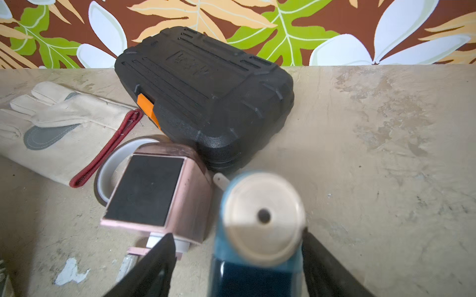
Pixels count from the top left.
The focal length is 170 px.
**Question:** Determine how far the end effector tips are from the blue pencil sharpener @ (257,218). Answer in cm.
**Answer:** 1.7 cm

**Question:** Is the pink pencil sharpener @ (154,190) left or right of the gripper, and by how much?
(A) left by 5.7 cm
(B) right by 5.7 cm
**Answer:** (A)

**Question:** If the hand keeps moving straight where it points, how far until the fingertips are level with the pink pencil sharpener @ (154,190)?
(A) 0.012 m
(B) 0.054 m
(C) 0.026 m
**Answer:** (C)

